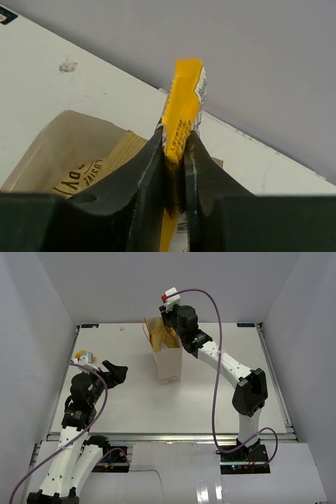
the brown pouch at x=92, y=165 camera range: 23 centimeters
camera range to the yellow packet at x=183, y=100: 13 centimeters
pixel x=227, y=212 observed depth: 3 centimeters
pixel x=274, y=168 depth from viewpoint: 53 centimeters
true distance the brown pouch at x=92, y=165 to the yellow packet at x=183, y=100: 12 centimeters
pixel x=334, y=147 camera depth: 48 centimeters
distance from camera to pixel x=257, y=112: 52 centimeters
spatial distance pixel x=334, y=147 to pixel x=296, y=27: 20 centimeters
